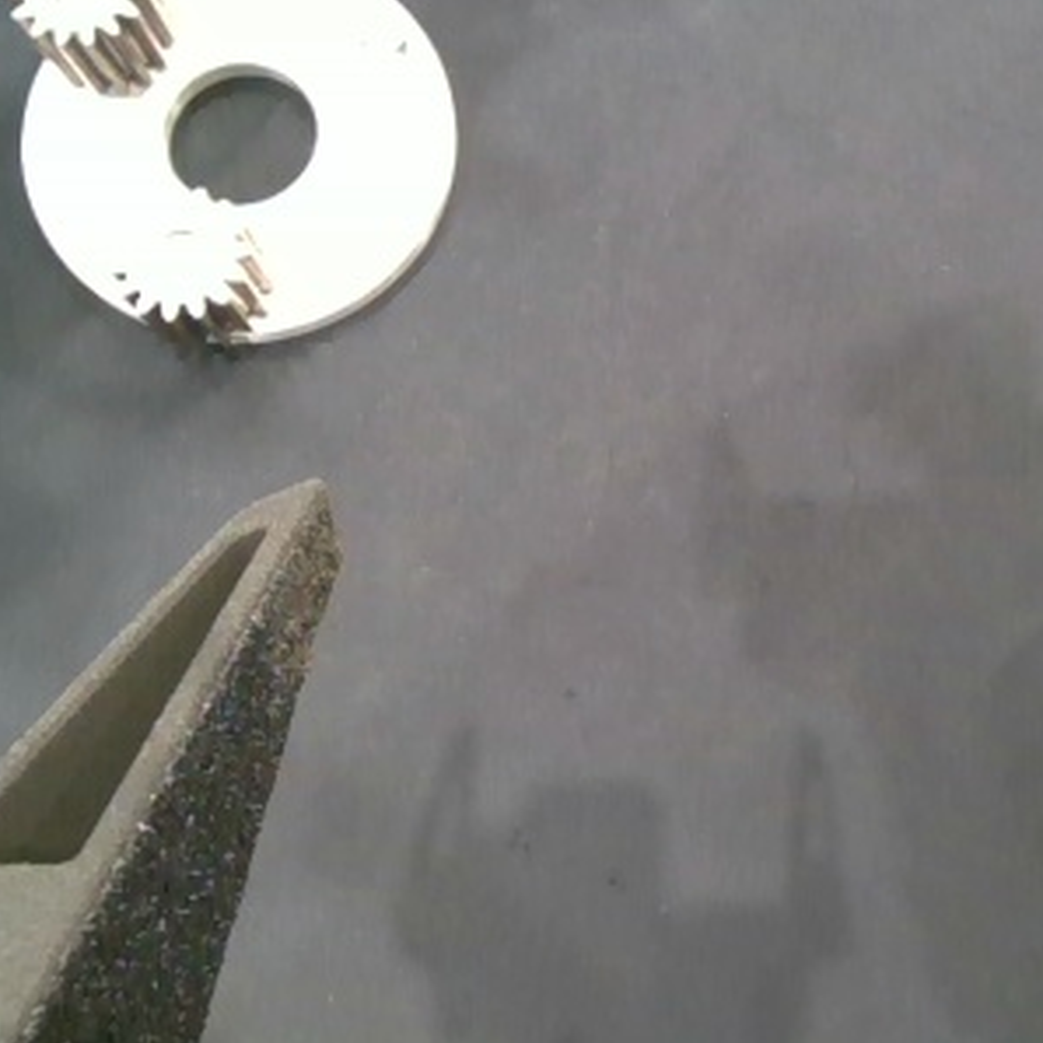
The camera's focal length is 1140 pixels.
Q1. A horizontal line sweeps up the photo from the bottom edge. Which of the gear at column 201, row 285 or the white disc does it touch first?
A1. the gear

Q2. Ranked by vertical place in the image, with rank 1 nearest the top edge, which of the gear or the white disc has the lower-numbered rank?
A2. the white disc

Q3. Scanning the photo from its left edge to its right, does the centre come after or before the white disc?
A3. after

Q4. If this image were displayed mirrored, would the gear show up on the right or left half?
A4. right

